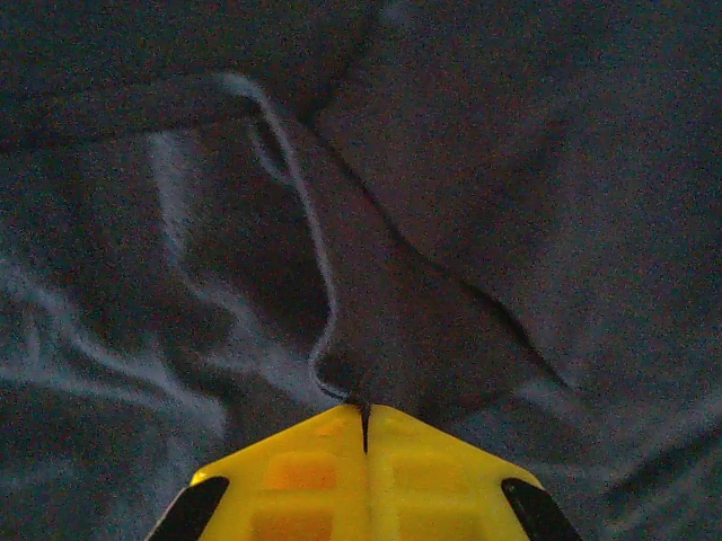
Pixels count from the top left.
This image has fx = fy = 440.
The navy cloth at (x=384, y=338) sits 4.5 inches from the camera.
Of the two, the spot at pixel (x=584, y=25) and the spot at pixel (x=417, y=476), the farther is the spot at pixel (x=584, y=25).
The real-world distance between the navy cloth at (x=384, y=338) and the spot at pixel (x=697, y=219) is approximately 4.1 inches.
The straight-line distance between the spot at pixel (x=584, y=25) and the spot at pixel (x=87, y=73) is 4.3 inches.
